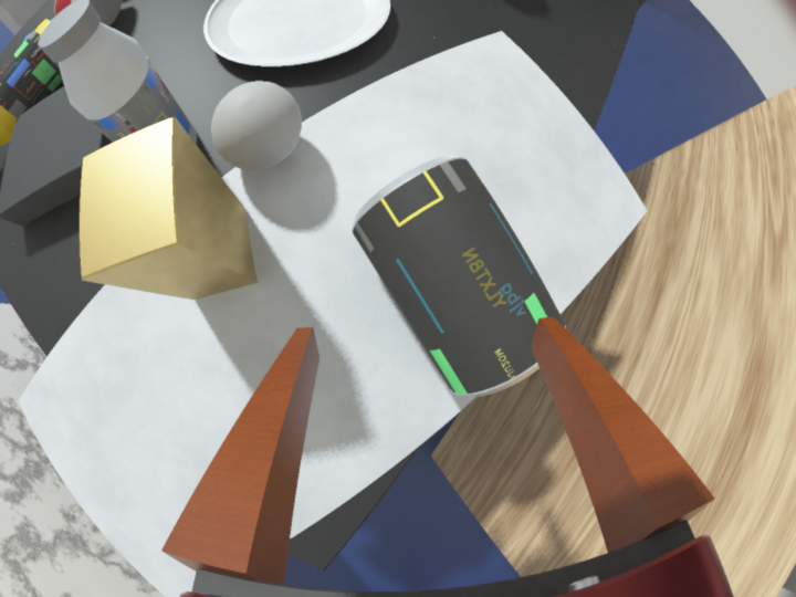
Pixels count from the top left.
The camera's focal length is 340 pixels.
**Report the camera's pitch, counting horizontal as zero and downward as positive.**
80 degrees

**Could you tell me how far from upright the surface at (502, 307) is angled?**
84 degrees

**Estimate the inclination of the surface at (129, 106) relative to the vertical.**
0 degrees

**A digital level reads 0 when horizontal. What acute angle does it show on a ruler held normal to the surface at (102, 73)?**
21 degrees

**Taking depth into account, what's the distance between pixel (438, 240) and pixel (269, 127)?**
11.0 cm

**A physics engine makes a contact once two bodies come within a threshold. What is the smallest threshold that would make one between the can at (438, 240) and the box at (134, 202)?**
6.2 cm

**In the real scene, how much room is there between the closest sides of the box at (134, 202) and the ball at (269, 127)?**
1.7 cm

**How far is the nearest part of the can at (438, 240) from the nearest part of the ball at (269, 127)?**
6.2 cm

